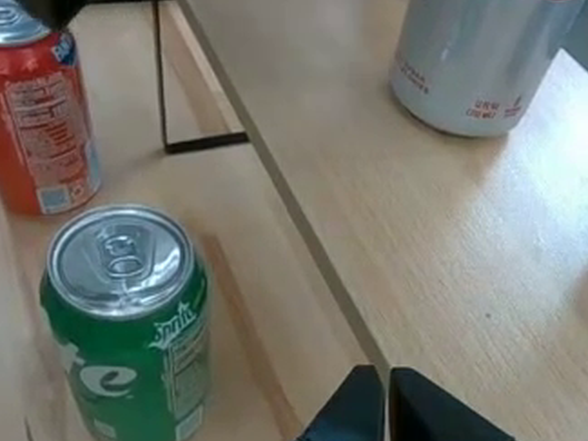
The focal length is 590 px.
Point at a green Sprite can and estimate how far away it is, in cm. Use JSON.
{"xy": [124, 282], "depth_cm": 21.4}
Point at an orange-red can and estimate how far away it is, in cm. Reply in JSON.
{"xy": [11, 58], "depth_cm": 29.0}
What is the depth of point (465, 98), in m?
0.252
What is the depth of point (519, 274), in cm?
22.1
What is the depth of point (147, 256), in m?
0.224
